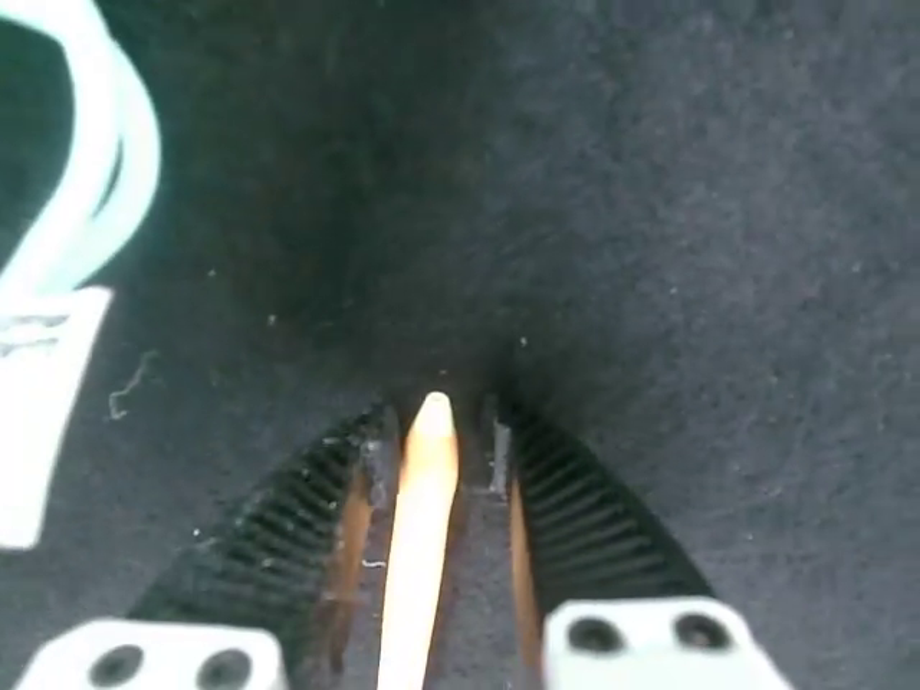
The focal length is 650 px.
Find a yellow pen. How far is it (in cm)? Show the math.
Position in the image: (414, 561)
Edge pixels: (392, 538), (446, 545)
Size in the image = √((446 − 392)² + (545 − 538)²) = 54 px
Actual size ≈ 1.1 cm
Depth = focal length × actual size ÷ size in the image = 650 × 1.1 ÷ 54 = 13.2 cm
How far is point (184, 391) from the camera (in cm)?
12.3
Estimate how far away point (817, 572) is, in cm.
13.6
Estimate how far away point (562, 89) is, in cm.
9.2
